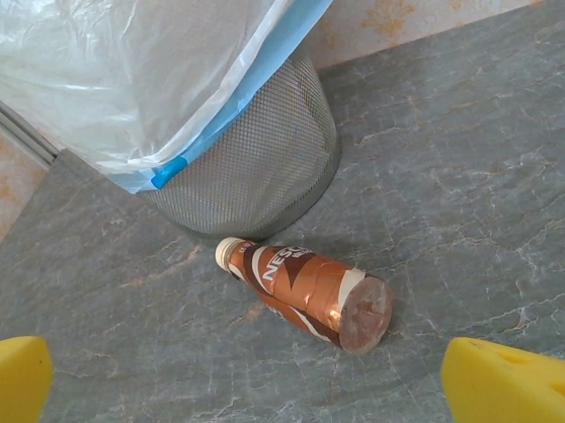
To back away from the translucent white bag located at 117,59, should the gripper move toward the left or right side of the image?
right
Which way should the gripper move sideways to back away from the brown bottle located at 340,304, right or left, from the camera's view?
left
